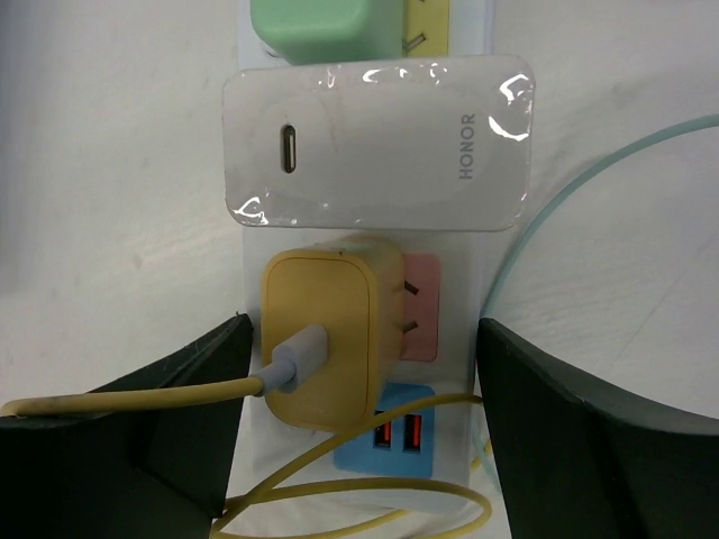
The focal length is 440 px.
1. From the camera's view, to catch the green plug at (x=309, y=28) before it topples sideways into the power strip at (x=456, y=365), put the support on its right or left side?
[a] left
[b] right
b
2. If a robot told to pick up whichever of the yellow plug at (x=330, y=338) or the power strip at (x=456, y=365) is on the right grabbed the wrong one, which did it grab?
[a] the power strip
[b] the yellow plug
b
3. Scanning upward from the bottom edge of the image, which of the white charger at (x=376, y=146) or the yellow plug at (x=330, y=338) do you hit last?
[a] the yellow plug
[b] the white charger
b
